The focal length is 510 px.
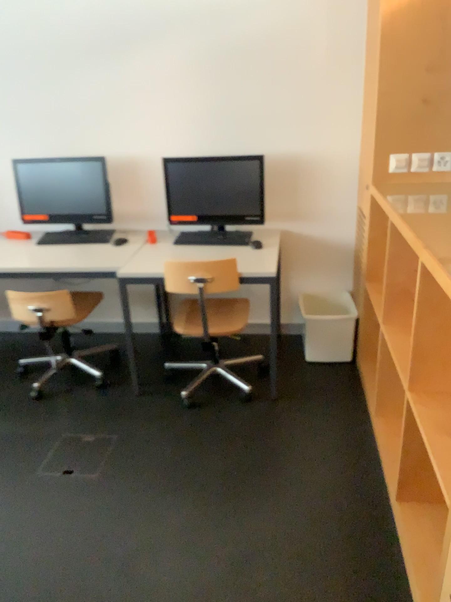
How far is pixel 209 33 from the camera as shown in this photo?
280 centimetres

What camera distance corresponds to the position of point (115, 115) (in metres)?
3.06

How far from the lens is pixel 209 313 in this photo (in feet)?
9.29

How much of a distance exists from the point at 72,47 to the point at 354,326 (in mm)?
2323

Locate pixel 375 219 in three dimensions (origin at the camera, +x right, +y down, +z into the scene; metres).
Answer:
(0.78, -0.39, 2.61)

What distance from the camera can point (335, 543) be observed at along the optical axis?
1.84 meters

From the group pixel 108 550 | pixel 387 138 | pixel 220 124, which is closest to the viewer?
pixel 108 550

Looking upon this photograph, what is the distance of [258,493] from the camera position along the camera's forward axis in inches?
81.7

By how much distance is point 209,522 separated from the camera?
1.95m

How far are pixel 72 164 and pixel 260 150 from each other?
3.69ft

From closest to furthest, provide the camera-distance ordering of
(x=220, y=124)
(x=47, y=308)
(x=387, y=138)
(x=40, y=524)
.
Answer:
(x=40, y=524) → (x=387, y=138) → (x=47, y=308) → (x=220, y=124)

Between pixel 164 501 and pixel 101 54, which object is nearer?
pixel 164 501

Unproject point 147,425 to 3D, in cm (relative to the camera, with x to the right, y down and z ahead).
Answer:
(-38, 66, 255)

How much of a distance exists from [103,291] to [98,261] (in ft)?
1.07

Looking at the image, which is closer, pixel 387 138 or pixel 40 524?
pixel 40 524

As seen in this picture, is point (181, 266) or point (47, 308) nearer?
point (181, 266)

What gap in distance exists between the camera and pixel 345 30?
2.74 meters

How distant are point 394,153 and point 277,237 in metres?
0.74

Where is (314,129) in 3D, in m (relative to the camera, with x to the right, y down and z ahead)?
(0.53, -0.96, 2.95)

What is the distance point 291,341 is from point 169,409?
110 cm

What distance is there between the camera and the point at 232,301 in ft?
9.29

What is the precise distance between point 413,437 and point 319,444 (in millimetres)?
565

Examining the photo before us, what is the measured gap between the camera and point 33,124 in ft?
10.3
